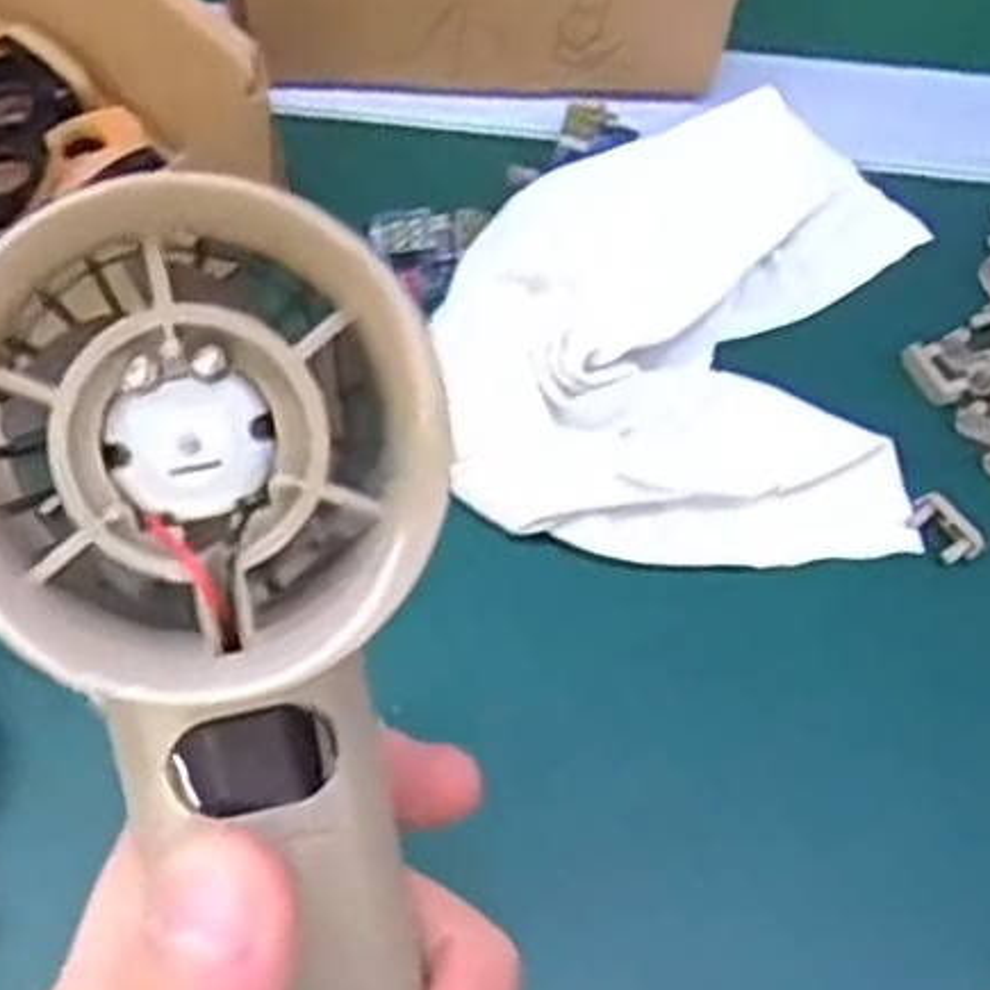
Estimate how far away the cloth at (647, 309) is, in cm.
35.4
